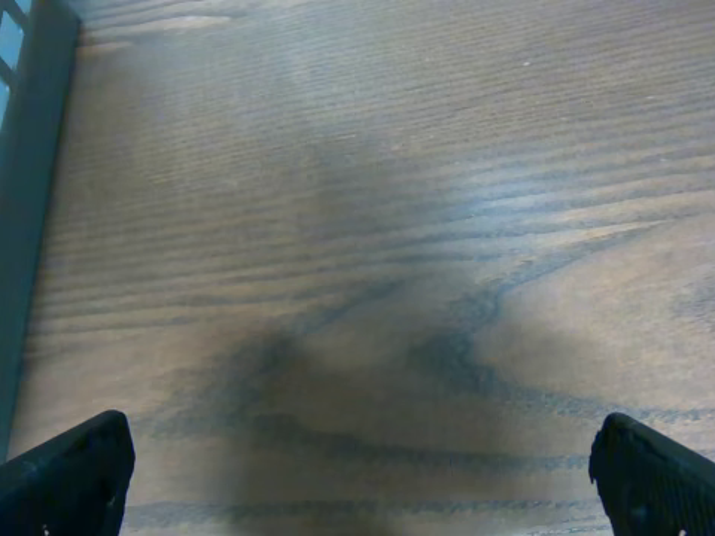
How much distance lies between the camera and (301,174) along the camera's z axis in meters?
0.229

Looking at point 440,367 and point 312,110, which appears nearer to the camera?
point 440,367

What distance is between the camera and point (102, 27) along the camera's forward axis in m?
0.288

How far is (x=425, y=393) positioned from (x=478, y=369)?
0.022 meters

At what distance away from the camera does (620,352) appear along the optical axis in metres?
0.180

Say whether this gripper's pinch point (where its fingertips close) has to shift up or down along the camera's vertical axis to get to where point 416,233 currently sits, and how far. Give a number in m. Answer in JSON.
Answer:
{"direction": "up", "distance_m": 0.049}

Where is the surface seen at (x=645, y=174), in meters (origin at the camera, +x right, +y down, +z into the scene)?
(0.123, -0.040, 0.206)

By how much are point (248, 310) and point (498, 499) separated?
0.121m

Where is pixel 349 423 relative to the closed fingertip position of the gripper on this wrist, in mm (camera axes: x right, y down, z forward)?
(-2, 25, 89)

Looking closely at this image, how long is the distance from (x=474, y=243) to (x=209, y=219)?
121mm

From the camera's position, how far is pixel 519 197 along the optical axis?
21.0 centimetres

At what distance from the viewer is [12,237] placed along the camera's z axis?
20.8cm

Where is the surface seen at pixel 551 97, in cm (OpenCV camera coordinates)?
(9.2, -8.0, 22.7)

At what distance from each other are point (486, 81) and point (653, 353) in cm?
14.4

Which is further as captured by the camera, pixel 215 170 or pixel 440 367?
pixel 215 170

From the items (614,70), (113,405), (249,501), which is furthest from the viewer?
(614,70)

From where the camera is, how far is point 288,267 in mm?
212

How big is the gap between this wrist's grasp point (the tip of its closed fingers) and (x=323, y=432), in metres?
0.094

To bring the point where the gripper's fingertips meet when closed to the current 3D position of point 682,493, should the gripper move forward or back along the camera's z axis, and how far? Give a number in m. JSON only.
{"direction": "back", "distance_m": 0.028}

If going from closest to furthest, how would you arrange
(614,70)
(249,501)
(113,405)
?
(249,501)
(113,405)
(614,70)

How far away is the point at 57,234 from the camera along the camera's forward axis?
0.766 feet

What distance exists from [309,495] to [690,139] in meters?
0.217

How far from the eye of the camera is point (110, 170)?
0.245 metres

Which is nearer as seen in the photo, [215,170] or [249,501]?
[249,501]

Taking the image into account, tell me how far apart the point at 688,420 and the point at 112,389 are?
8.72 inches

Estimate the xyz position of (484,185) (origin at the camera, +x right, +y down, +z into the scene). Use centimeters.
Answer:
(5.6, -3.7, 21.4)

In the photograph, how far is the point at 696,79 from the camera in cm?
22.0
